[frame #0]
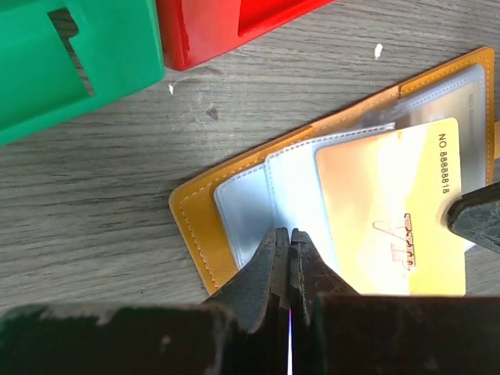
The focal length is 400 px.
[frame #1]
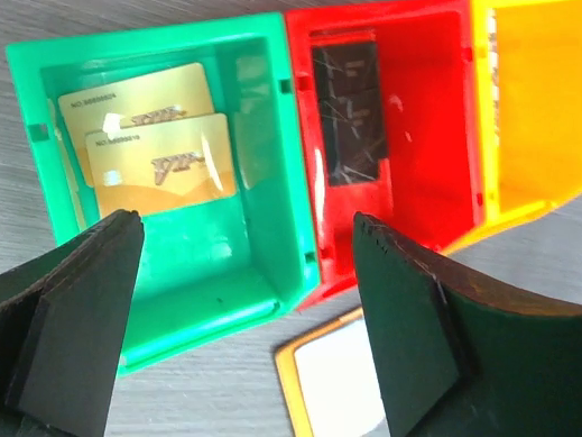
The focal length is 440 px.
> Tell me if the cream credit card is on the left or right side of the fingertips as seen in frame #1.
Left
